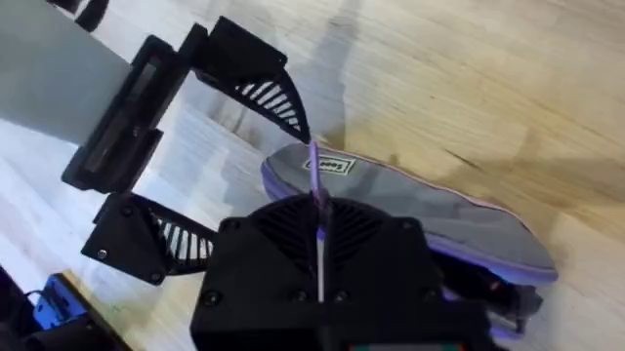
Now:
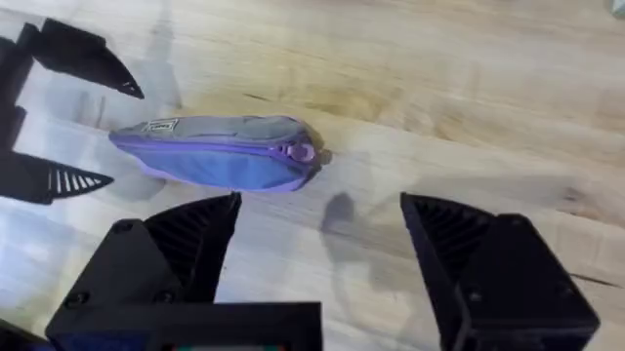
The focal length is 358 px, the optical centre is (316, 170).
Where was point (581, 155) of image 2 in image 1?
out of view
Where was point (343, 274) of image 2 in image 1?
out of view
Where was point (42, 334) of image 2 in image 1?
[132, 345]
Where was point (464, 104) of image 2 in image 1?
out of view
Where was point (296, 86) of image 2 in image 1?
[534, 162]
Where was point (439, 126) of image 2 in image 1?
out of view
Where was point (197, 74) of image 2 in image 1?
[381, 101]
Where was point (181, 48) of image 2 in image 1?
[366, 57]
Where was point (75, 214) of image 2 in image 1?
hidden
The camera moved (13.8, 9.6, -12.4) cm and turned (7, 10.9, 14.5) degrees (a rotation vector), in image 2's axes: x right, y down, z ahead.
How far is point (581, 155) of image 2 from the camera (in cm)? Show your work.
In image 1: out of view, so can't triangulate
Estimated depth ≈ 36.6 cm
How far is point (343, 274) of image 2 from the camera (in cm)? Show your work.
In image 1: out of view, so can't triangulate
Estimated depth ≈ 40.4 cm
